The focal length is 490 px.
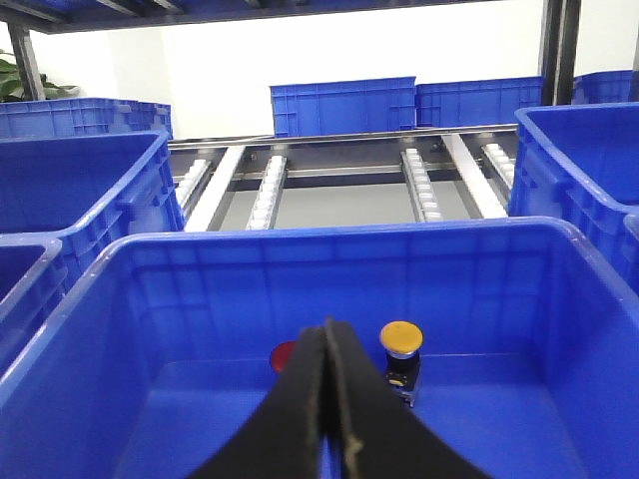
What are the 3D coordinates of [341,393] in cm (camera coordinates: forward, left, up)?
(8.4, -0.3, -2.8)

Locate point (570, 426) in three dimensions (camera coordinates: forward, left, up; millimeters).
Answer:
(421, -211, -168)

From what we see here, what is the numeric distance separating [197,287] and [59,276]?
126 mm

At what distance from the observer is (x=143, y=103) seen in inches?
70.52

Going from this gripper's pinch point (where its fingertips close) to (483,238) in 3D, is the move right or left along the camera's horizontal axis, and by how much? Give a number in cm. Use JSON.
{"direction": "right", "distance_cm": 14.5}

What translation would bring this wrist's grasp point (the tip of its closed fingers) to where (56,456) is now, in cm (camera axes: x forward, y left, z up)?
(23.5, 19.1, -13.1)

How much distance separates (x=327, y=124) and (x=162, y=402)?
3.470 feet

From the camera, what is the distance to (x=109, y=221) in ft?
1.825

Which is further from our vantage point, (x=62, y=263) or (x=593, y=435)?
(x=62, y=263)

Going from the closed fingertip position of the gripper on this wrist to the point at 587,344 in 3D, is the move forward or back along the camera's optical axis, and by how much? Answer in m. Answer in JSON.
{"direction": "forward", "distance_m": 0.272}

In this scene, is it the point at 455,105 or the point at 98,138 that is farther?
the point at 455,105

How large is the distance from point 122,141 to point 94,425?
473 millimetres

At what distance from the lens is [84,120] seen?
4.898 ft

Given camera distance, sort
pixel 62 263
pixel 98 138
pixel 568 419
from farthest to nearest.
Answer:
pixel 98 138 > pixel 62 263 > pixel 568 419

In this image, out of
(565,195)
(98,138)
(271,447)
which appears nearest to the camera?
(271,447)

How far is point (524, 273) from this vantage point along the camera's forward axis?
0.463 meters

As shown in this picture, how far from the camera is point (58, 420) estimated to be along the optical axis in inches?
14.04

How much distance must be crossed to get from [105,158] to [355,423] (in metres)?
0.789

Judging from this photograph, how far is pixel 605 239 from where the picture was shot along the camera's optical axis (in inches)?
18.72

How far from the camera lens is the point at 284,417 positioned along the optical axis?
0.251 ft

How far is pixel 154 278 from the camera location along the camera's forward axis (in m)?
0.486

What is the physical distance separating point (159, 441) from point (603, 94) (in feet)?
5.454

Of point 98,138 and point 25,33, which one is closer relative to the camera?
point 98,138

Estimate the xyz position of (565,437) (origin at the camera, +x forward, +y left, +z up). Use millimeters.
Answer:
(424, -208, -179)

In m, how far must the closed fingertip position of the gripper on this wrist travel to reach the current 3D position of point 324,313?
0.384

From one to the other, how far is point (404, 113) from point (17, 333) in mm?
1189

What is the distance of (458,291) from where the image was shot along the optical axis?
477 millimetres
